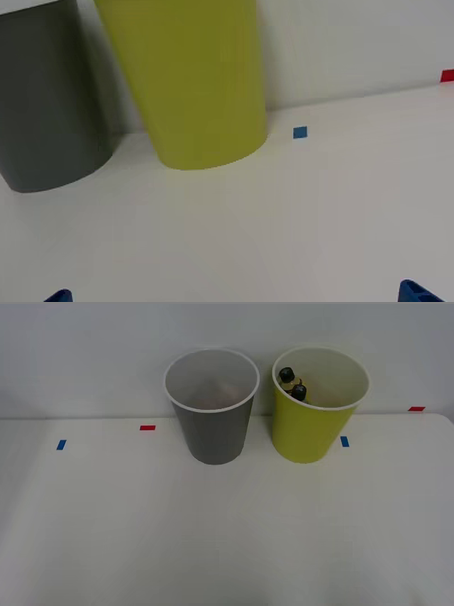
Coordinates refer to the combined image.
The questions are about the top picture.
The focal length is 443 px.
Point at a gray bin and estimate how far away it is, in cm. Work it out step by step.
Position in the image: (35, 97)
Endpoints: (5, 14), (68, 184)
Size in pixels = √((68 − 5)² + (184 − 14)²) = 181 px
Real size ≈ 22.5 cm
Distance = focal length × real size / size in pixels = 443 × 22.5 / 181 = 55.1 cm
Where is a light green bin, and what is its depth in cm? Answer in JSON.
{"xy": [193, 67], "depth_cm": 48.8}
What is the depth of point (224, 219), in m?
0.447
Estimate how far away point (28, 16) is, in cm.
49.3
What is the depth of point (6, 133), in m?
0.547
